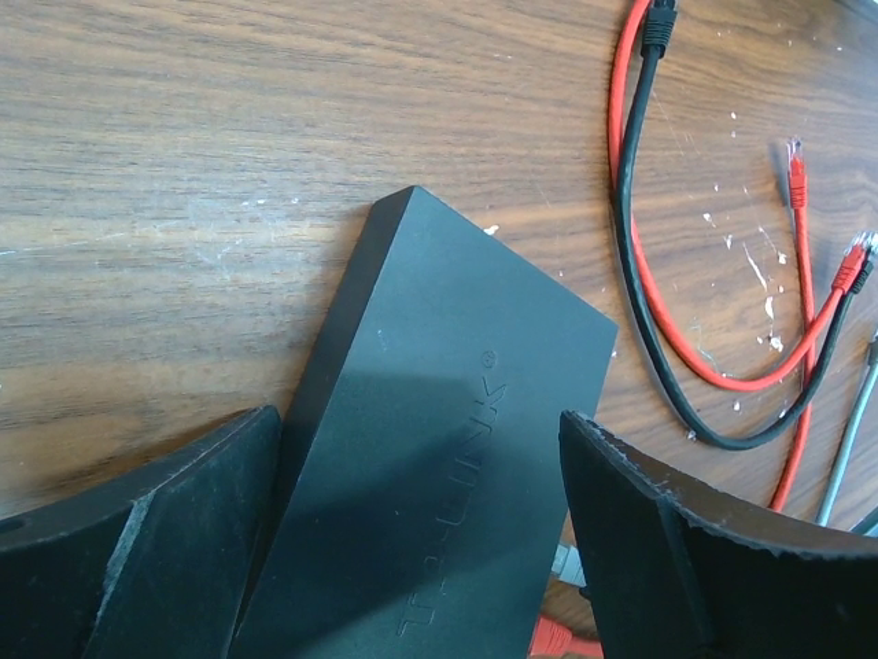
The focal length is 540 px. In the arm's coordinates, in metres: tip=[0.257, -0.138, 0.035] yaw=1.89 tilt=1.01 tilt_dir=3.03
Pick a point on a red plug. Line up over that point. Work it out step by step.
Red plug: pixel (553, 639)
Where the gripper would land: (418, 422)
Error right in the image: about 0.068 m
Error up in the image: about -0.087 m
Image right, in the arm's axes = (cos(yaw), sin(yaw)) = (cos(1.89), sin(1.89)) = (-0.314, 0.949)
Image up, in the arm's axes = (-sin(yaw), cos(yaw)) = (-0.949, -0.314)
Move = error right * image right + error up * image up = 0.068 * (-0.314, 0.949) + (-0.087) * (-0.949, -0.314) = (0.061, 0.092) m
New position = tip + move = (0.257, -0.138) + (0.061, 0.092) = (0.318, -0.046) m
Distance to move = sqrt(0.061^2 + 0.092^2) = 0.110 m
Lined up already (within 0.02 m)? 0.110 >= 0.02, so no
